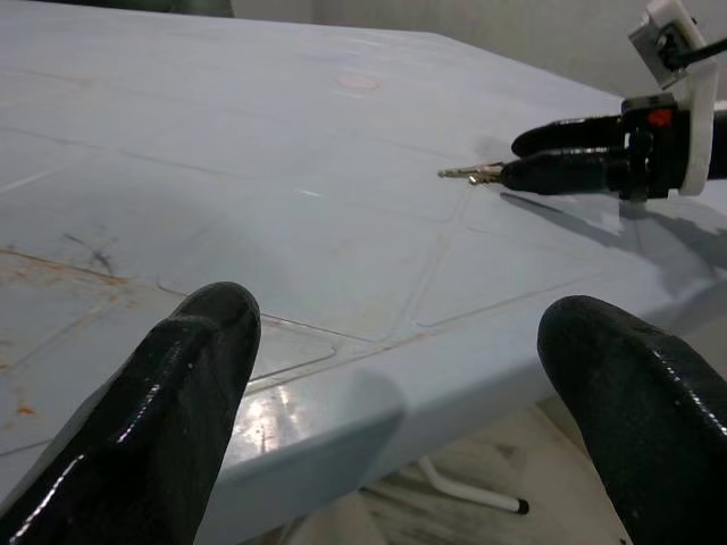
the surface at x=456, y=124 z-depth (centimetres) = 42.4
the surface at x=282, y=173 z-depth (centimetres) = 29.9
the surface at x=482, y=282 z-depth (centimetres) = 22.7
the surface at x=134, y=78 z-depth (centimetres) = 42.6
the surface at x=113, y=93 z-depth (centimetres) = 38.7
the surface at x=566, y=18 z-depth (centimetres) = 86.3
